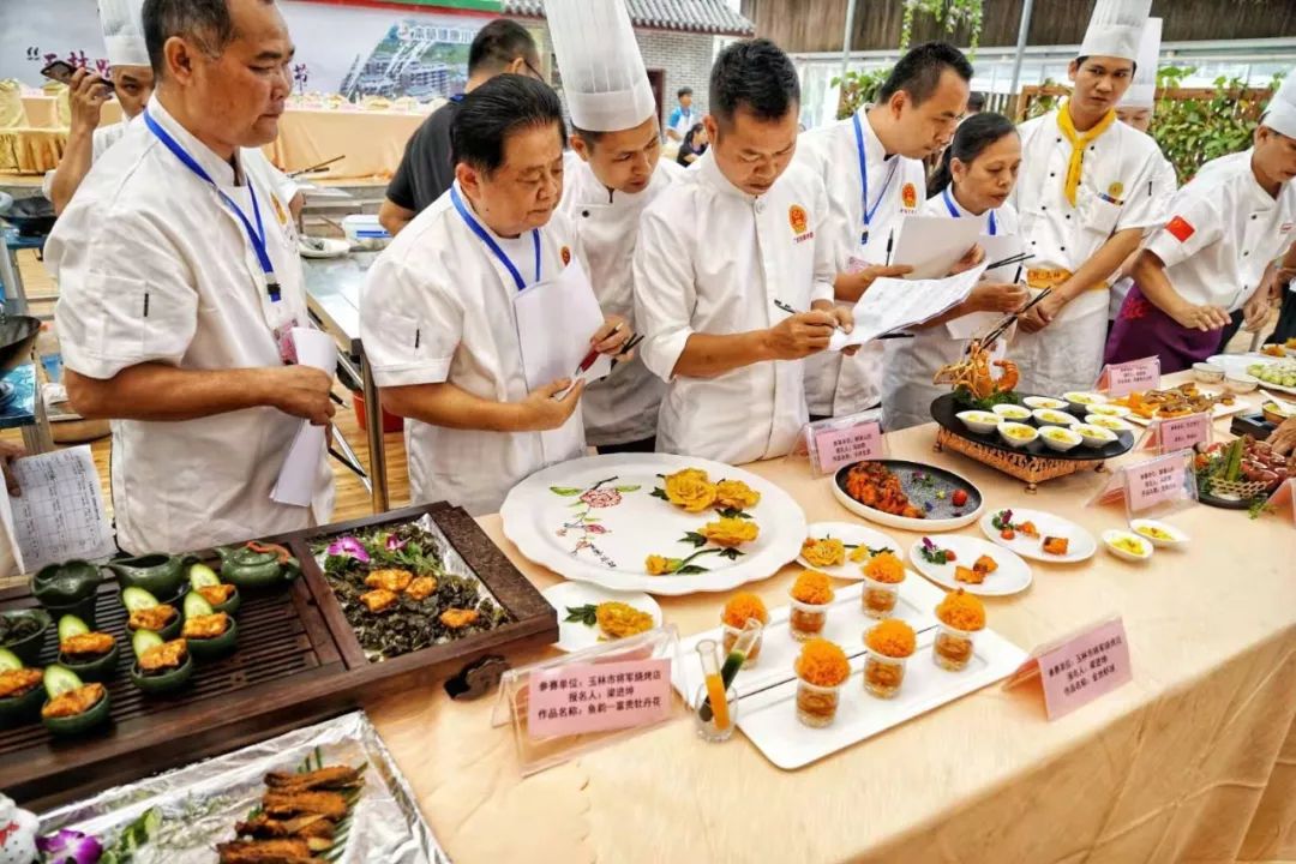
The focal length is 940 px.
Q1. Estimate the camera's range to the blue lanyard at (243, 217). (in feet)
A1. It's 4.9 ft away.

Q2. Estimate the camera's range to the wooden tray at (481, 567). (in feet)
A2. It's 4.3 ft away.

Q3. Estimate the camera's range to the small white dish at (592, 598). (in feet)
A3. It's 4.4 ft away.

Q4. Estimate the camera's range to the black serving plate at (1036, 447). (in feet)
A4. It's 5.9 ft away.

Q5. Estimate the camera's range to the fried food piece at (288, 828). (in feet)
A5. It's 3.1 ft away.

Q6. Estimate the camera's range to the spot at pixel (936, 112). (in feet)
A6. It's 6.8 ft away.

